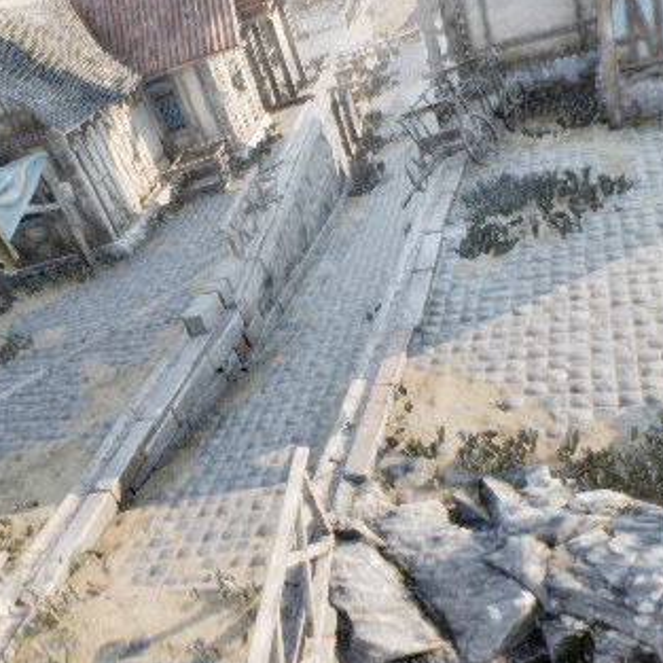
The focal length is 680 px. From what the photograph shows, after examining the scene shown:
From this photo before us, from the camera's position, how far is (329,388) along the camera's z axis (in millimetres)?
10854

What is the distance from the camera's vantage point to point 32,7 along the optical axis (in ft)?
61.6

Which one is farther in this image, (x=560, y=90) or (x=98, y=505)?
(x=560, y=90)

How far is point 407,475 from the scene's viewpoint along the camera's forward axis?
7749mm

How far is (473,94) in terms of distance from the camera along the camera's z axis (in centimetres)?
1463

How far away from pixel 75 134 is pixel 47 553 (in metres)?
11.0

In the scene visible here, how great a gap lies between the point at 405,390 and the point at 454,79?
11.5m

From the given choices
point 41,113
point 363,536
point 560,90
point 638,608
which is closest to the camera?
point 638,608

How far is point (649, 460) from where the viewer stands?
6787 millimetres

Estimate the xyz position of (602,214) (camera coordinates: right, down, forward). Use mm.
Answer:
(4373, -1904, 11413)

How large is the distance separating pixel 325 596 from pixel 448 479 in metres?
2.00

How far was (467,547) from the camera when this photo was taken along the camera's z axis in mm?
6433

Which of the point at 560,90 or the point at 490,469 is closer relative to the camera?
the point at 490,469

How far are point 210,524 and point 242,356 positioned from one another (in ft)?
15.3

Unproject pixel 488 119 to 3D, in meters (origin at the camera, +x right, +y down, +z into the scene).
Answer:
(3.30, -4.54, 14.79)

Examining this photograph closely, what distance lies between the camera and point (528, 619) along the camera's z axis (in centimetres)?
606

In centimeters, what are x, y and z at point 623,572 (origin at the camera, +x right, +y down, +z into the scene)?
(244, 204, 593)

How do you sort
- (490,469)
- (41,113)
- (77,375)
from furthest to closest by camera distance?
(41,113)
(77,375)
(490,469)

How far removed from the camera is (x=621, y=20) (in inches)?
530

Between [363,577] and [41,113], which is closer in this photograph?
[363,577]

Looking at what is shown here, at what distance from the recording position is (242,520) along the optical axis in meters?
8.14

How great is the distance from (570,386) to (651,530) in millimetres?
2312

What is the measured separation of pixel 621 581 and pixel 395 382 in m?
3.81
